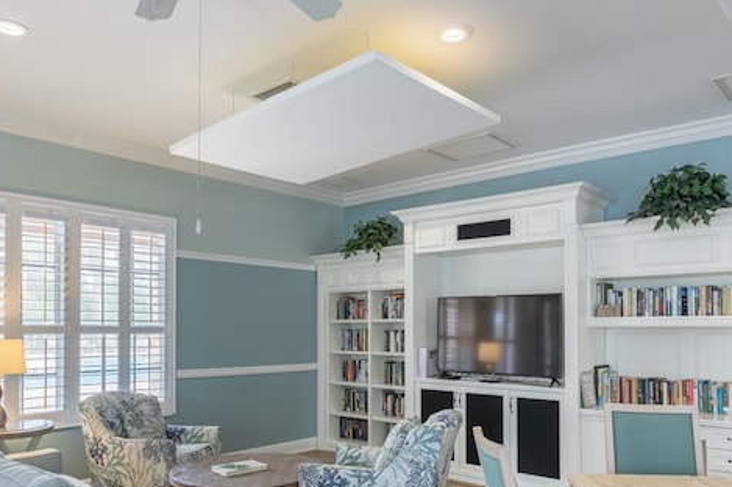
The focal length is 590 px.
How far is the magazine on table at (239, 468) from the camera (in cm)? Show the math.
Endpoints: (212, 472), (267, 463)
Real span ~ 34.8 cm
Apparent span = sqrt((267 - 212)**2 + (472 - 463)**2) = 56 px
Distance = focal length * real span / apparent span = 590 * 34.8 / 56 = 366.6 cm
